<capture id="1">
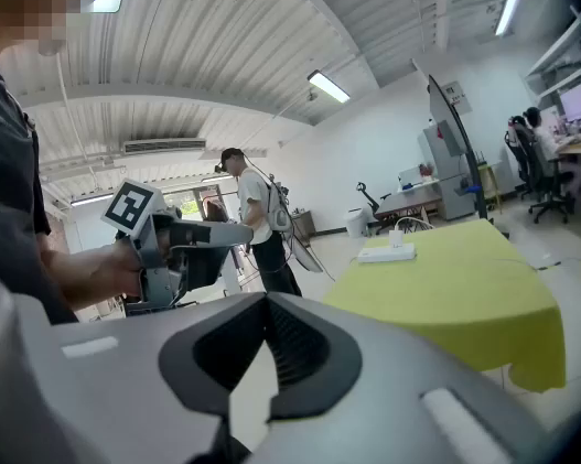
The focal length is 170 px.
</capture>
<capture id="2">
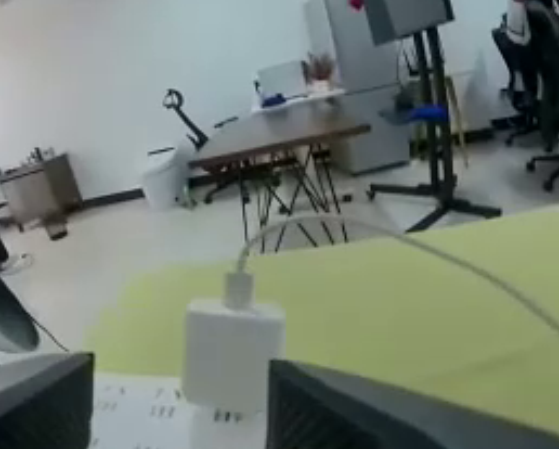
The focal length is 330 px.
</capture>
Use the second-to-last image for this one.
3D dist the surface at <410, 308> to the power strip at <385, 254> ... 0.277 metres
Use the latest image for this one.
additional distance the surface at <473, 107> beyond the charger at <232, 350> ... 2.637 metres
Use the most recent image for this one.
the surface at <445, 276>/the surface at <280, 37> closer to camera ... the surface at <445, 276>
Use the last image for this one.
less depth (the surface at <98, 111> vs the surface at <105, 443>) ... the surface at <105, 443>
